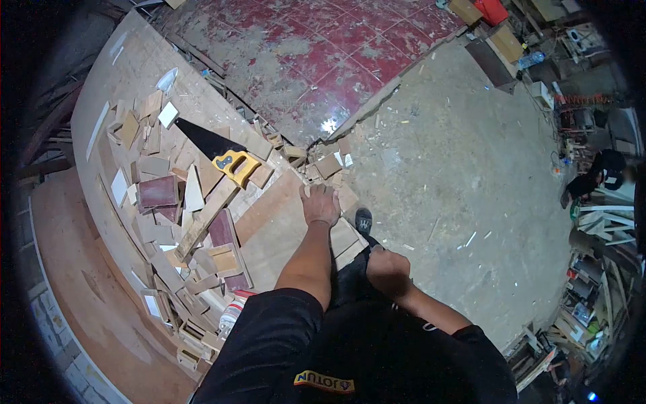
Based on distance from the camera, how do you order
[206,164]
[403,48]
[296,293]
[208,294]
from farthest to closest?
[403,48] → [208,294] → [206,164] → [296,293]

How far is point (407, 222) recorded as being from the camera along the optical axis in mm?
1391

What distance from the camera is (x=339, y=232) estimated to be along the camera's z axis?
24.59 inches

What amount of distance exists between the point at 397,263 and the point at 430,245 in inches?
47.86

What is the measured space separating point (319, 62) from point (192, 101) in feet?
2.747

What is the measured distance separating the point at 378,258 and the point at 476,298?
1.981m

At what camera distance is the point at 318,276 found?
1.068 ft

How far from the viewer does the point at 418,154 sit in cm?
130.1

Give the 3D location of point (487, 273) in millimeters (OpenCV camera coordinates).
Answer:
(1509, 634, 1553)

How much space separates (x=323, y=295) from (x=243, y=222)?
0.446 metres

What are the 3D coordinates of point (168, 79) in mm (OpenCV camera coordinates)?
(-662, -517, 495)

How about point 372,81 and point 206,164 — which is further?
point 372,81

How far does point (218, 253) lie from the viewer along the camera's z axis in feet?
1.892

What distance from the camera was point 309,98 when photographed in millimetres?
1110

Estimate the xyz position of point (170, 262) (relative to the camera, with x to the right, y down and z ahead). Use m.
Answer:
(-0.690, 0.224, 0.646)

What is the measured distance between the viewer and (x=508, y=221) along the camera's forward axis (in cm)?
145.1

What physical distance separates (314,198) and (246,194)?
22.9 centimetres

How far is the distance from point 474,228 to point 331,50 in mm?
1717

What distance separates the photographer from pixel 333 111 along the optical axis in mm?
1125

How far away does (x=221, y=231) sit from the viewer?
0.611 m

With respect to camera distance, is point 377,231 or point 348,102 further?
point 377,231

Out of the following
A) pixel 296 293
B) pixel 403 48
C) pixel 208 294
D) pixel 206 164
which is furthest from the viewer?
pixel 403 48

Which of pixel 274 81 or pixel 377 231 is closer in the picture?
pixel 274 81
